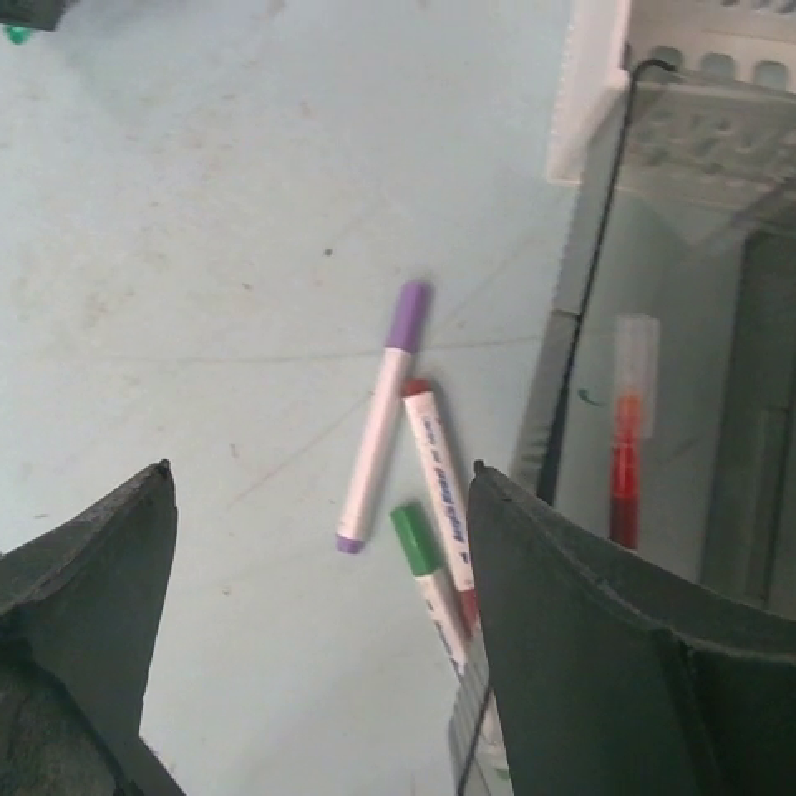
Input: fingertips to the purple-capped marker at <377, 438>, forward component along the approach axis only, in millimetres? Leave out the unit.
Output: 104
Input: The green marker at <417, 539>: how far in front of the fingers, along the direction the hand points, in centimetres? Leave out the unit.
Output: 6.6
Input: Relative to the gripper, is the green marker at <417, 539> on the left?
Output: No.
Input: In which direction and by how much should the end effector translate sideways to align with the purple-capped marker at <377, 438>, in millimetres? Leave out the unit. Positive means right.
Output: 24
